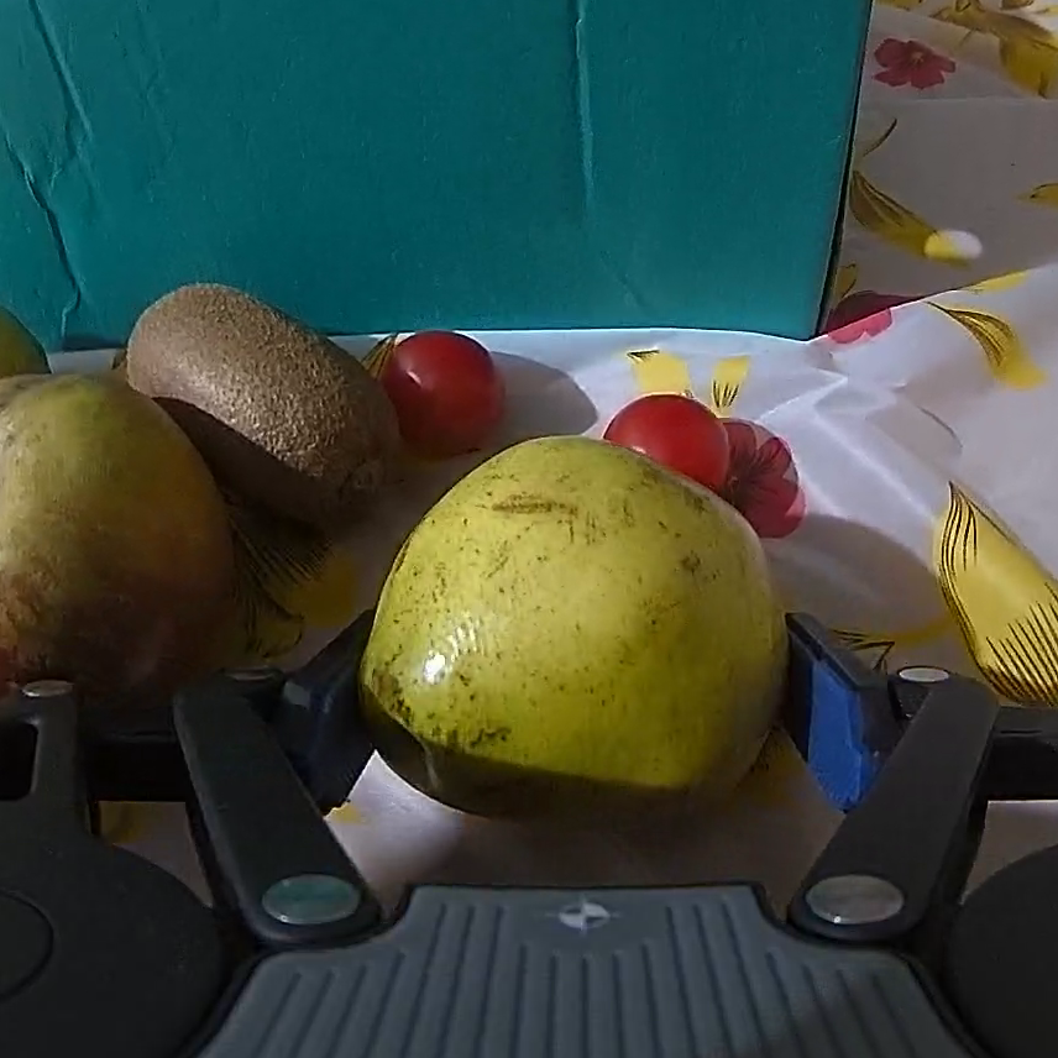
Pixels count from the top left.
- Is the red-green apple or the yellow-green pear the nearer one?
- the yellow-green pear
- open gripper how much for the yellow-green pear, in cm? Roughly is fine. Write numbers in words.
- five centimetres
